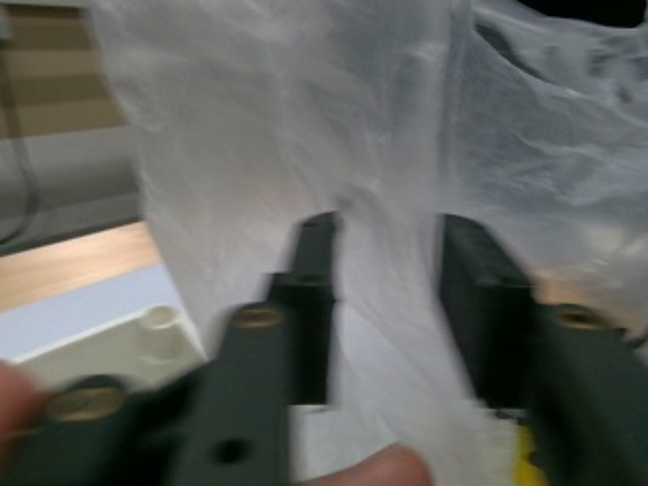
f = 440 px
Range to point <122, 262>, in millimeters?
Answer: 406
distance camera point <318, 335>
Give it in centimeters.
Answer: 8.1
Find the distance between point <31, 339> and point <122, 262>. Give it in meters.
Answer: 0.113
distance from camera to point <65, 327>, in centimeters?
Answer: 31.6
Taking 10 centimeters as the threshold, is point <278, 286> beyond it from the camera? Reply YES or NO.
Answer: NO
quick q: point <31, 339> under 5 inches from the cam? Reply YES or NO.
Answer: NO
